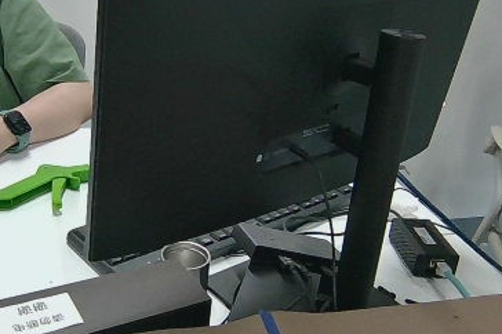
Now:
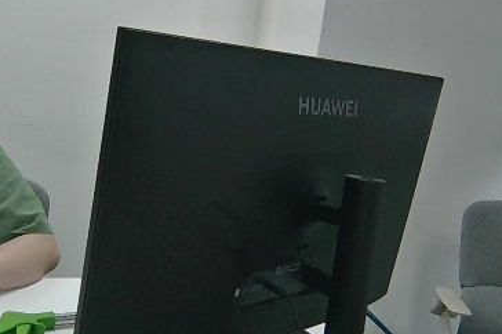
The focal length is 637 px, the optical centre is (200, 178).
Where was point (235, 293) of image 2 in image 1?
[257, 158]
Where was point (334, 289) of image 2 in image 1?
[363, 153]
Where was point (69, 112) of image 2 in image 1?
out of view
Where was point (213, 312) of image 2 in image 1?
[233, 179]
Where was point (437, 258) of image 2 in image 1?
[498, 94]
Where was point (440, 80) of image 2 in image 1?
out of view
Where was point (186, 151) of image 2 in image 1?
[196, 13]
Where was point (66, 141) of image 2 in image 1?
out of view
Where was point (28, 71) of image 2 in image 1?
out of view
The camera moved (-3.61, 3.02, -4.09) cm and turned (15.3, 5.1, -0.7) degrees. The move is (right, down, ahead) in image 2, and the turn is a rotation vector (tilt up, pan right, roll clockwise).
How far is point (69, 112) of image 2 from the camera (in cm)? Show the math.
In image 1: out of view, so can't triangulate
Estimated depth ≈ 234.1 cm
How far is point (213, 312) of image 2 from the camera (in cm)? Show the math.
In image 1: (233, 179)
Lens distortion: small
Without the rotation = (233, 179) rotated by (-15.3, -5.1, 0.7) degrees = (175, 353)
Disparity in y = 353 - 312 = 41 px
Pixels from centre = 353 - 178 = 175 px
Depth = (focal length * move down - pixels from centre * move ahead) / disparity = (637 * 3.02 - 175 * (-4.09)) / 41 = (1923.74 - (-715.75)) / 41 = 2639.49 / 41 = 64.4 cm
